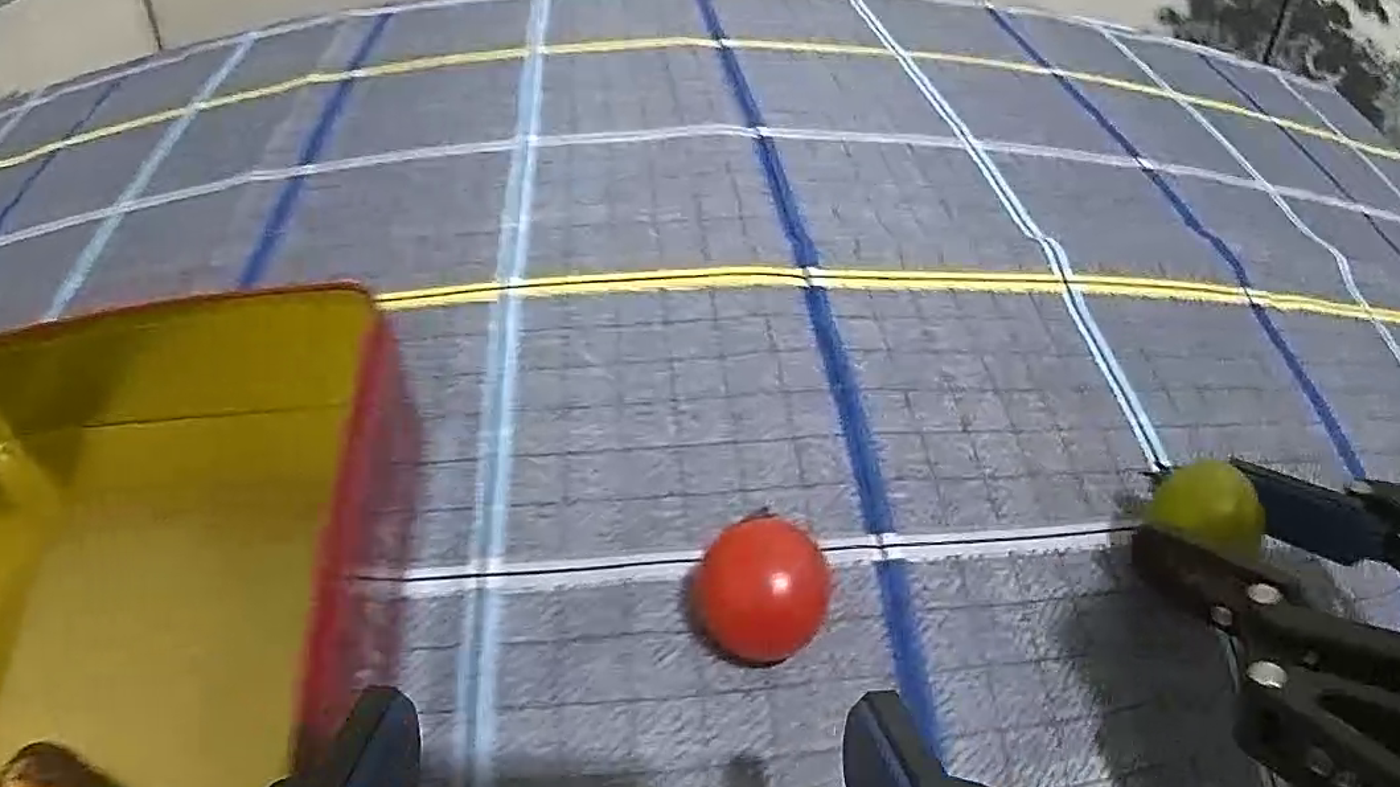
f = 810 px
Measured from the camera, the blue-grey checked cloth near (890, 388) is 0.239 metres away.
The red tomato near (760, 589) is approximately 0.034 metres in width.
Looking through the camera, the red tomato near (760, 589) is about 0.173 metres away.
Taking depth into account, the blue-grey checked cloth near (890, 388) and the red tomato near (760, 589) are 0.099 metres apart.
